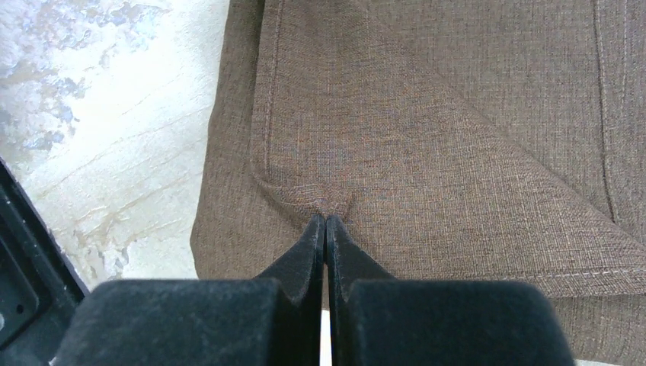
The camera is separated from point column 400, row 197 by 6.9 inches.
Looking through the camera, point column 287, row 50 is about 7.4 inches away.
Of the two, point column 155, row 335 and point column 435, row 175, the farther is point column 435, row 175.
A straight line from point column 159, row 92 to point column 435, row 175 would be 7.5 inches long.
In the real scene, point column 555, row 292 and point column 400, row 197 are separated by 3.4 inches, point to point.
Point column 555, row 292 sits 6.1 inches from the camera.
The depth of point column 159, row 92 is 9.0 inches.
